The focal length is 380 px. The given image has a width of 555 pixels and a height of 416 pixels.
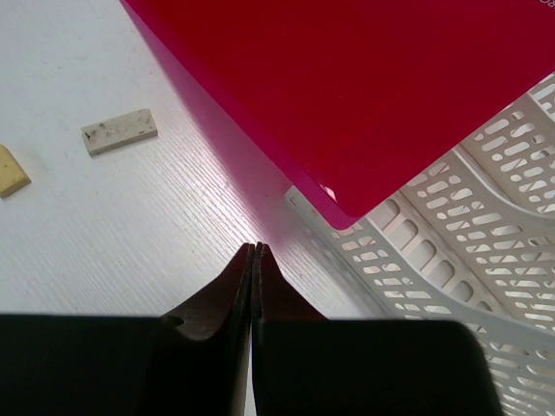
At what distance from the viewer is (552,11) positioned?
0.855ft

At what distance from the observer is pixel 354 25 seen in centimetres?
27.6

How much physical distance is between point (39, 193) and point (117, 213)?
6.0 cm

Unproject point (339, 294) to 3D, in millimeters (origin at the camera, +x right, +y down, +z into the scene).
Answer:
(50, 71, 308)

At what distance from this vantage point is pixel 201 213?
30.1 centimetres

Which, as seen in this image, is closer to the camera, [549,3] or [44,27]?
[549,3]

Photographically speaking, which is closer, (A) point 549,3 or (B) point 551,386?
(B) point 551,386

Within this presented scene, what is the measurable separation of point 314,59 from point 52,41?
219mm

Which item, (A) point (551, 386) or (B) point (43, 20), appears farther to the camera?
(B) point (43, 20)

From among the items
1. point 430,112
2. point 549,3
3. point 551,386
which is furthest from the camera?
point 549,3

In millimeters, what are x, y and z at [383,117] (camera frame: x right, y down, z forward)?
(67, -57, 238)

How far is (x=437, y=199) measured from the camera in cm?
30.1

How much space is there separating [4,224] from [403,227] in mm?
316

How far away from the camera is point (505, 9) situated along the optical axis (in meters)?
0.27

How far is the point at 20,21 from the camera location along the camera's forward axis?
1.007 ft

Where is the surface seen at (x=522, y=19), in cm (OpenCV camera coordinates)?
(16.9, -12.9, 26.1)

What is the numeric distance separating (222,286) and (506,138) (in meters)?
0.31

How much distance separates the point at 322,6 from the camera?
0.948 ft

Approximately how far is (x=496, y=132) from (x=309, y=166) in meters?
0.19

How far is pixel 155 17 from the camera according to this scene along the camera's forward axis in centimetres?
30.1

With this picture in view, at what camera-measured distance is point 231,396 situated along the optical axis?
0.07 m

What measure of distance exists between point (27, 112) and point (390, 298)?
31.9cm

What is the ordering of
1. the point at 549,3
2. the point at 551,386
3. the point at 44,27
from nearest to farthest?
1. the point at 551,386
2. the point at 549,3
3. the point at 44,27
